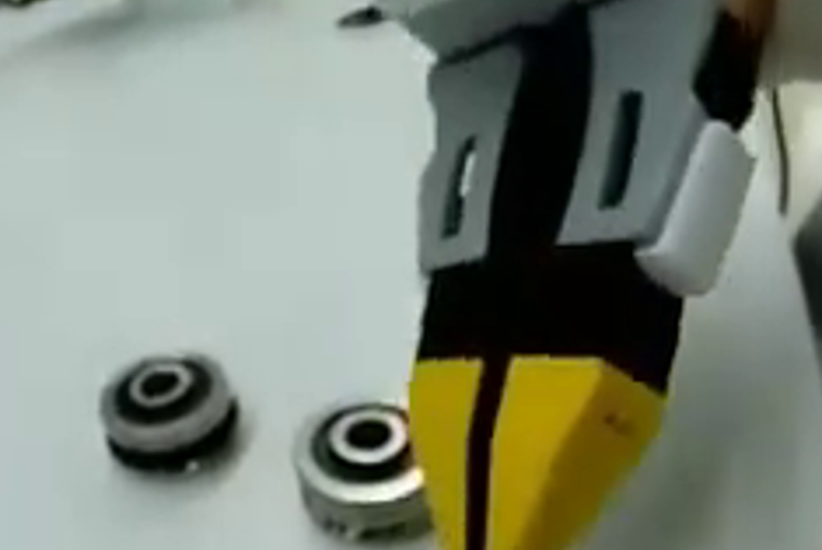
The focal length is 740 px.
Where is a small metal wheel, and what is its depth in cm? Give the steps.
Pixel: (358, 478)
Endpoints: (346, 408), (372, 538)
Size in the image = √((372 - 346)² + (538 - 408)²) = 133 px
True size ≈ 3.6 cm
Distance from the camera = focal length · true size / size in the image = 740 · 3.6 / 133 = 20.0 cm
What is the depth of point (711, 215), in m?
0.131
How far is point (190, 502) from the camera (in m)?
0.198
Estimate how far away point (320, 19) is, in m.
0.717
